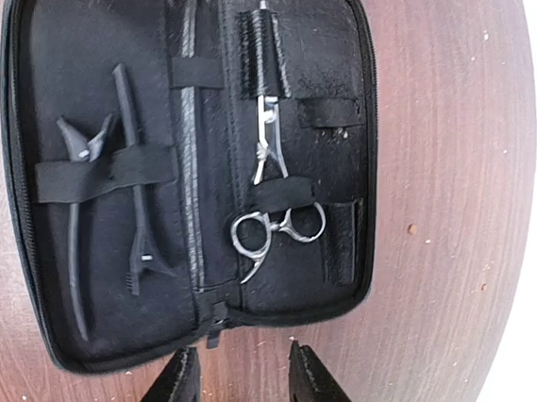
Question: Which horizontal and vertical shift centers the end effector on the case in inches? Use a full sentence.
Answer: The horizontal and vertical correction to target the case is 2.2 inches to the left and 3.3 inches up.

Question: Along the approach direction, how far is the case past the fingertips in inches? Use a full sentence.
Answer: Counting only the direction the gripper points, the case is ahead of the jaw tips by 4.0 inches.

